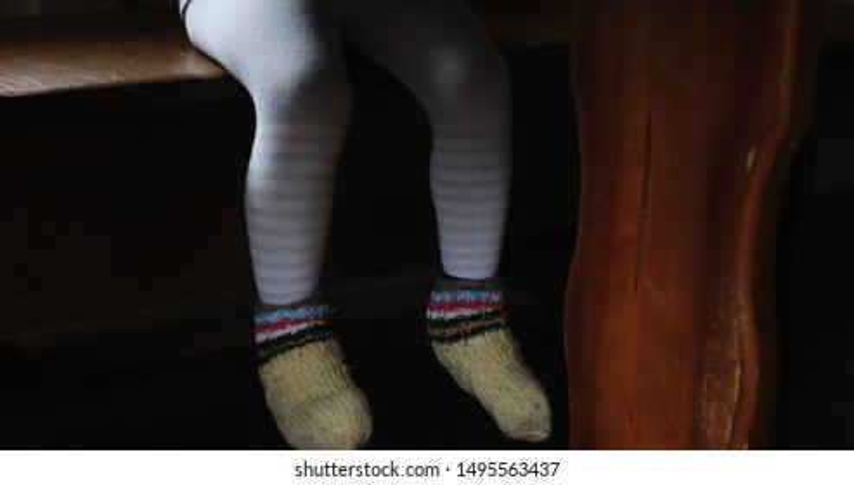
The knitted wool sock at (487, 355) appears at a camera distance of 1.64 meters.
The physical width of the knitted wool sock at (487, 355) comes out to 0.06 meters.
